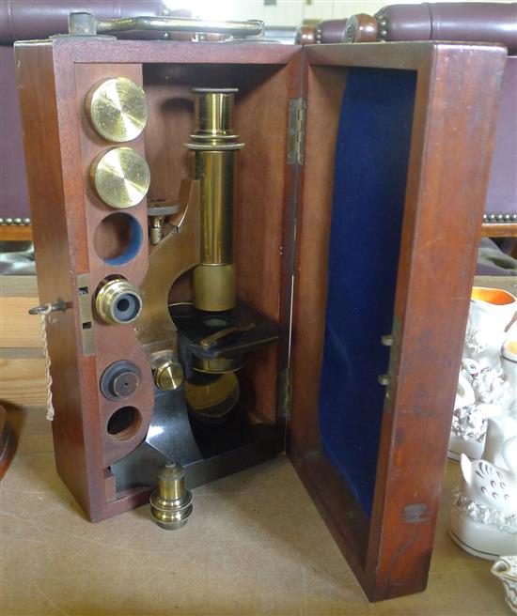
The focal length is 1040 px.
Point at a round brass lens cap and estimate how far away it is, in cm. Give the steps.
Position in the image: (117, 109)
Endpoints: (101, 82), (134, 138)
Span in the image = √((134 − 101)² + (138 − 82)²) = 65 px
Real span ≈ 3.8 cm
Distance from the camera = focal length × real span ÷ span in the image = 1040 × 3.8 ÷ 65 = 60.8 cm
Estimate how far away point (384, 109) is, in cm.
62.2
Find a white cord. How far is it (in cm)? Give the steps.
Position in the image: (47, 360)
Endpoints: (45, 305), (50, 421)
Span in the image = √((50 − 45)² + (421 − 305)²) = 116 px
Real span ≈ 7.3 cm
Distance from the camera = focal length × real span ÷ span in the image = 1040 × 7.3 ÷ 116 = 65.4 cm
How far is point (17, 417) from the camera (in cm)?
82.8
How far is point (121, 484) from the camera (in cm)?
71.1
